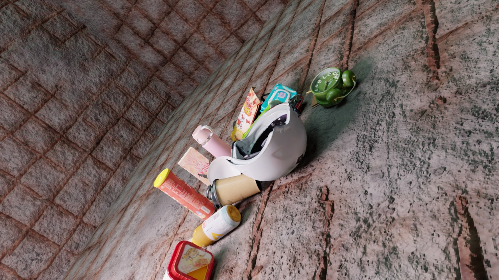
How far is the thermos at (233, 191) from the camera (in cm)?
105.1
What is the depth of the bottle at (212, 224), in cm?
104.2
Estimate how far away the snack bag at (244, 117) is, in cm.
134.1
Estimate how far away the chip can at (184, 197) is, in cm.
119.1
